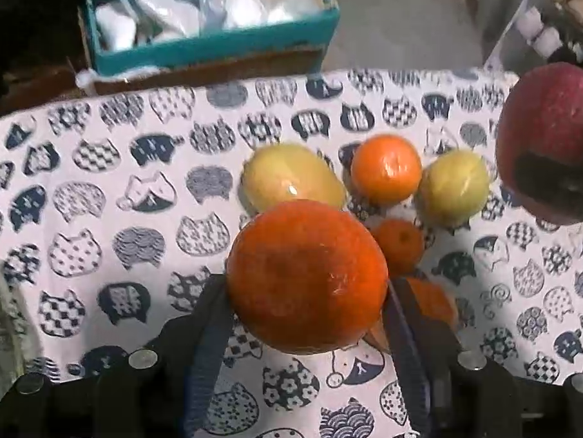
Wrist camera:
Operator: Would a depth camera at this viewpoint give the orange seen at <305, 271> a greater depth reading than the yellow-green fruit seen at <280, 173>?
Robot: No
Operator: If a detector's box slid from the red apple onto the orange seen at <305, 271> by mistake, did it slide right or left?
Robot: Left
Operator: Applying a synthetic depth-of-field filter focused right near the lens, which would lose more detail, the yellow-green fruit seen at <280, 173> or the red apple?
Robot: The yellow-green fruit
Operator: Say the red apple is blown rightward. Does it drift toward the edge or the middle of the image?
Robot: The edge
